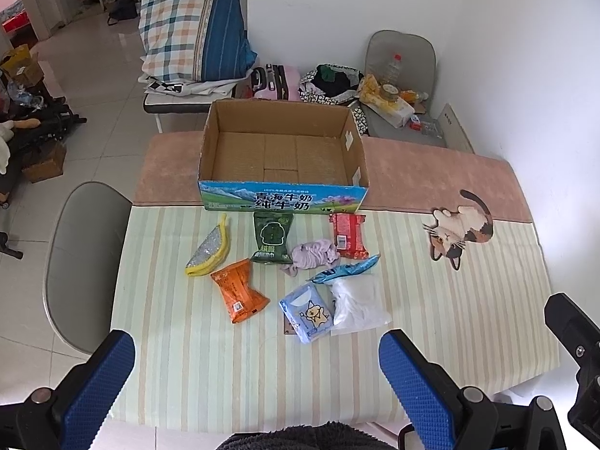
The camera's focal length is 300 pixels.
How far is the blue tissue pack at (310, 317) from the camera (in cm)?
55.9
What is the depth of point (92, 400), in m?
0.077
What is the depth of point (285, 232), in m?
0.602
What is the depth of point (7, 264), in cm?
133.1
